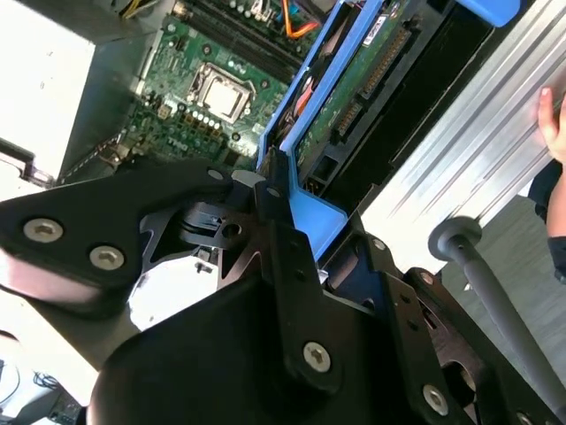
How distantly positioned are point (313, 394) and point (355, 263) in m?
0.067

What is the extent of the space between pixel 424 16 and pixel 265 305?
99 millimetres

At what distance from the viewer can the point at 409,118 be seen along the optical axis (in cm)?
12.1

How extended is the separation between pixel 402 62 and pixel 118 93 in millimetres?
345

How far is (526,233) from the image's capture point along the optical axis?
5.013 feet

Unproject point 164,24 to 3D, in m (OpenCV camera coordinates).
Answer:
(-0.132, -0.208, 0.388)

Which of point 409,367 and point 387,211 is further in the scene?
point 387,211

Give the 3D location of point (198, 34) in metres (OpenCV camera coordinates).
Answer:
(-0.093, -0.195, 0.386)

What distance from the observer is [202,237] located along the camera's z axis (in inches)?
4.13

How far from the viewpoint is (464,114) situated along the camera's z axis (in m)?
0.447

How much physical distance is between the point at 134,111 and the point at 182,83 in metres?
0.072

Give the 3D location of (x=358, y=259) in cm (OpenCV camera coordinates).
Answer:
(2.7, 1.7, 12.3)

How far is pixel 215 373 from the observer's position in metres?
0.060

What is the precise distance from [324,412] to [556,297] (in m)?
2.143

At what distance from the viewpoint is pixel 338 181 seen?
135 millimetres

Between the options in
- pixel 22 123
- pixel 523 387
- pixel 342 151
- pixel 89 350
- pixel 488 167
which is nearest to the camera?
pixel 89 350

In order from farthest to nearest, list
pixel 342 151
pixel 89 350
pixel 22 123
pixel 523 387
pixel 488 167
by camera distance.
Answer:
pixel 488 167
pixel 22 123
pixel 342 151
pixel 523 387
pixel 89 350

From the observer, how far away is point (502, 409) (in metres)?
0.081

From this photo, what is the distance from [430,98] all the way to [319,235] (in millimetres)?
62

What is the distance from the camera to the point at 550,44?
1.334 ft

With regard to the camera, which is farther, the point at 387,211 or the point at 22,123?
the point at 387,211

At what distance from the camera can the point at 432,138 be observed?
463 millimetres

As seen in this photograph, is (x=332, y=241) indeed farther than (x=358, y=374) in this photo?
Yes
